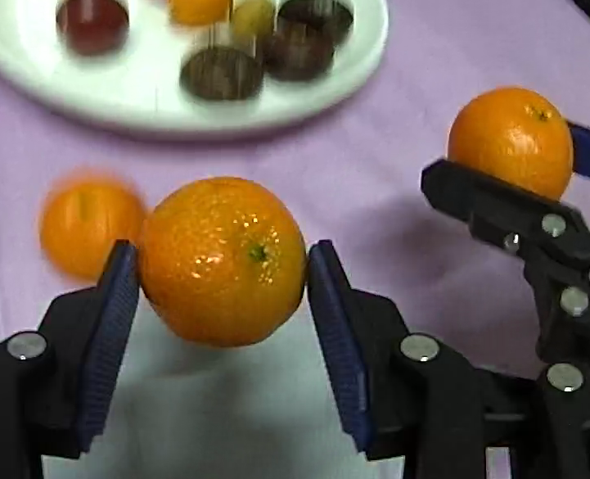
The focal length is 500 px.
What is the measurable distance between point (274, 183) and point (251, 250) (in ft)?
0.424

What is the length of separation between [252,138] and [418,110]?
0.106 metres

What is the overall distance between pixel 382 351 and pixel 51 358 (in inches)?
2.20

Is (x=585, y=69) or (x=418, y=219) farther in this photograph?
(x=585, y=69)

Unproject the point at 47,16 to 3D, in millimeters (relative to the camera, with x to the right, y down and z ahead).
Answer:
(-143, -125, 244)

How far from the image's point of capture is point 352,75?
239 mm

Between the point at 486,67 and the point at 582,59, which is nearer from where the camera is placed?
the point at 486,67

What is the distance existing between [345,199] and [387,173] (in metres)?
0.032

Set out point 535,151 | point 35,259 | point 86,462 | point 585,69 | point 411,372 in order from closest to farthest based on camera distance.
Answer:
point 411,372 → point 535,151 → point 86,462 → point 35,259 → point 585,69

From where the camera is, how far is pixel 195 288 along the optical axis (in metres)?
0.109

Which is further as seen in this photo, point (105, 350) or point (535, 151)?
point (535, 151)

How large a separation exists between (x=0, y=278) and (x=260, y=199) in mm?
127

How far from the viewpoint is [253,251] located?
0.113 m

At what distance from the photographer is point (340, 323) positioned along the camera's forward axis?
0.095m

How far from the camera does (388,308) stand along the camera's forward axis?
0.326ft

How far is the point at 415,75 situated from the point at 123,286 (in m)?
0.252

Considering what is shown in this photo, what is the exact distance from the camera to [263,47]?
0.245 meters

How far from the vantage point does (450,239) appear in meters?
0.248

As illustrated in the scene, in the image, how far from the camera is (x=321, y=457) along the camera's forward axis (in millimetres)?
185

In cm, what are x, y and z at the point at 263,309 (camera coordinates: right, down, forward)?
(-0.7, 1.6, 11.4)

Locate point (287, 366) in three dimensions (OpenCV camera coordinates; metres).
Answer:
(-0.002, 0.051, 0.199)

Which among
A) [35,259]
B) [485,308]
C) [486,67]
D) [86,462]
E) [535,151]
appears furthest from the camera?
[486,67]

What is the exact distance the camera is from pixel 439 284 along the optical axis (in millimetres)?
234
